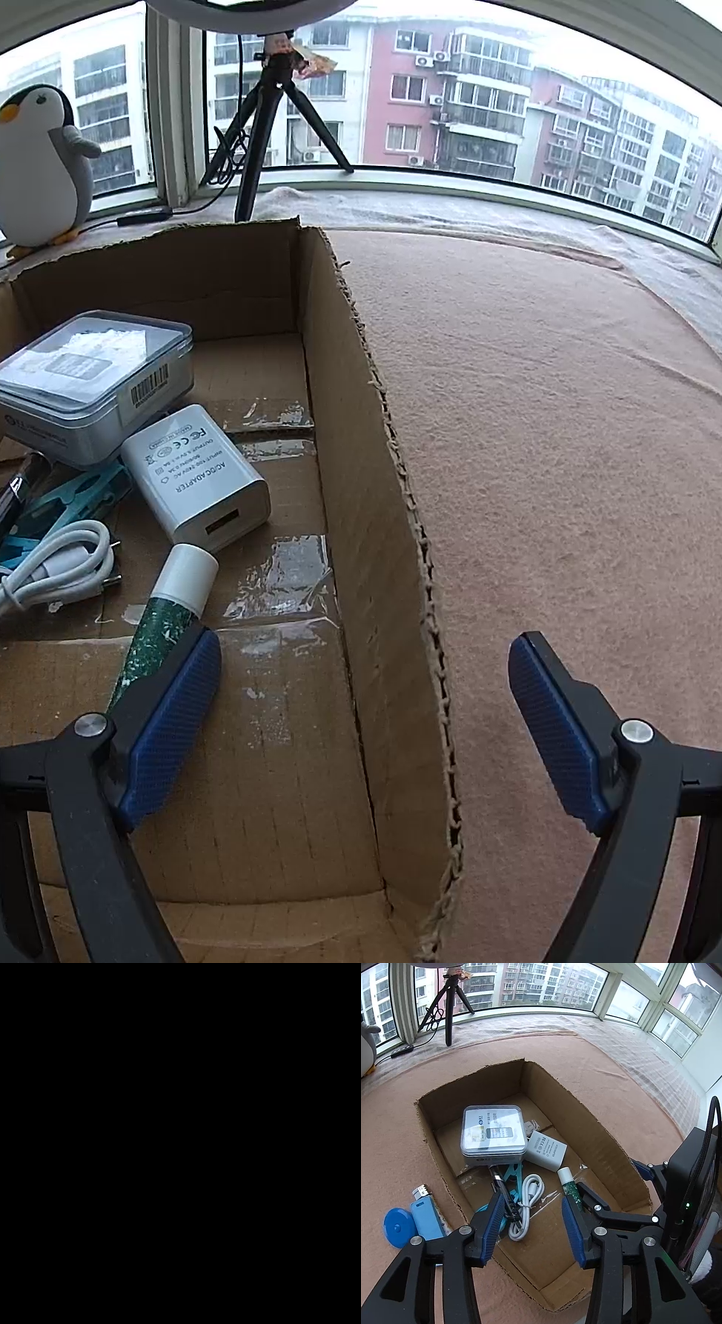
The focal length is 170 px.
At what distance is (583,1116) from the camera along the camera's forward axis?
0.683ft

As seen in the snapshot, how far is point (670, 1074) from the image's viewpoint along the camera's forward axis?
23.37 inches

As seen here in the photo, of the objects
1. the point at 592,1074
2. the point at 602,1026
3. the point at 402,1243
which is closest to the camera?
the point at 402,1243

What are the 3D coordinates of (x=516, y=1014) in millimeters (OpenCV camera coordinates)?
(-85, -476, 492)

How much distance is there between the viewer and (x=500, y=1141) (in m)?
0.172

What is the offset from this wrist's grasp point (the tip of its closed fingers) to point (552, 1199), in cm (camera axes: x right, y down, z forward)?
(1.9, 2.5, 6.7)

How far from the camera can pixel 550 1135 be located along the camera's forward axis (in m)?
0.244

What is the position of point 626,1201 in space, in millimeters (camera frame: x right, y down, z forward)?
(115, 75, 200)

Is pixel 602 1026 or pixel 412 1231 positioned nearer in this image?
pixel 412 1231

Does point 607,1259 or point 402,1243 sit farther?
point 402,1243

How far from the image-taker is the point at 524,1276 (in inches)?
5.56

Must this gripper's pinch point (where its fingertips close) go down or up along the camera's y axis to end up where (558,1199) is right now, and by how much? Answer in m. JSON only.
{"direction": "down", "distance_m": 0.025}

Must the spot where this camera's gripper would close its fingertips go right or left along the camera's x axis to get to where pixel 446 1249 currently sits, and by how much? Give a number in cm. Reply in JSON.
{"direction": "left", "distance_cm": 3.5}

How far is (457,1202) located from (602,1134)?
0.171 m

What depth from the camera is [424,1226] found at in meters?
0.139

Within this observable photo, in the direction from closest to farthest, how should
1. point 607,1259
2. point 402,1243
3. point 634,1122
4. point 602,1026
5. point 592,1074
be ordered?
1. point 607,1259
2. point 402,1243
3. point 634,1122
4. point 592,1074
5. point 602,1026

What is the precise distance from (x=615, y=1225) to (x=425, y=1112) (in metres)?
0.248

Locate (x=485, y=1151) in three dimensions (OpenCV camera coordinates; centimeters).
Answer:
(-5.5, 0.8, 16.3)

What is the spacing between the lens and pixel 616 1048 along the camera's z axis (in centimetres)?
51.6

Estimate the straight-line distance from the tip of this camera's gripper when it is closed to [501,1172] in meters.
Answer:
0.074

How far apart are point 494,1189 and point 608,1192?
0.152m

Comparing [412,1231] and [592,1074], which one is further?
[592,1074]

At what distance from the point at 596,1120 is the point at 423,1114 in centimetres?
20.8

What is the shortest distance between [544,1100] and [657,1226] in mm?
215

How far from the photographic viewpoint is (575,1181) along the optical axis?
214 millimetres

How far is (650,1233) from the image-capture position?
0.112 m

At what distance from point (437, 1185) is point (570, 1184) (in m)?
0.161
